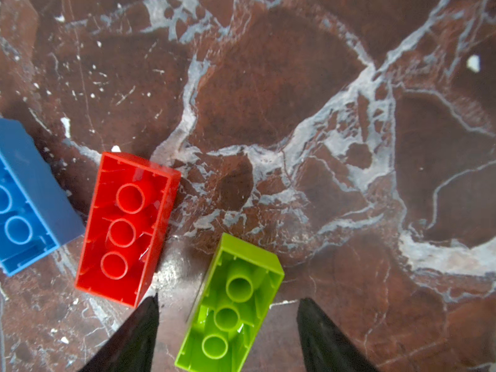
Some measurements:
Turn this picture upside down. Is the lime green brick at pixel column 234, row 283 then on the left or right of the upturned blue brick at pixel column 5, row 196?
left
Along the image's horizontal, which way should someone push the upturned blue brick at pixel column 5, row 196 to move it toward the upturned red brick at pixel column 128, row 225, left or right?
right
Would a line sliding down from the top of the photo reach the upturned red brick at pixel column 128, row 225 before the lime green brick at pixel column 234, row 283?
yes
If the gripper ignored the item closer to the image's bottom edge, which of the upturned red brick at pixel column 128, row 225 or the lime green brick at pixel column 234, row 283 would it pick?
the upturned red brick
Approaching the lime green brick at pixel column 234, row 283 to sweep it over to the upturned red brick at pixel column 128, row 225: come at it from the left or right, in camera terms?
right
